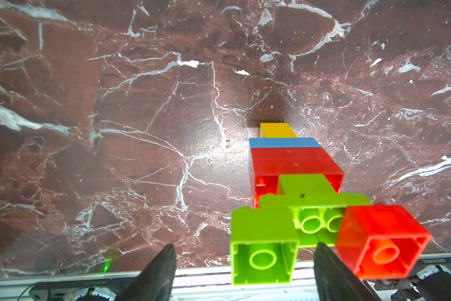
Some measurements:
Relative to the jaws, the side-to-side position of the yellow brick @ (272, 130) is 2.8 centimeters to the right.
Relative to the camera, the lime green lego brick @ (301, 183) sits at a depth of 11.9 centimeters.
To face the red block @ (382, 238) head-on, the arm should shift in its camera frame up.
The lateral move that lines the hand up with the lime green lego brick @ (301, 183) is 3.6 centimeters to the right.
On the wrist cam picture, the lime green lego brick @ (301, 183) is away from where the fingers aim, vertically, by 1.4 centimeters up.
Relative to my fingers, the red block @ (382, 238) is on my right.
Only counting the approach direction, the yellow brick @ (272, 130) is forward of the fingertip plane by 11.8 centimeters.
For pointing at the yellow brick @ (272, 130), the required shift in the wrist image is up.
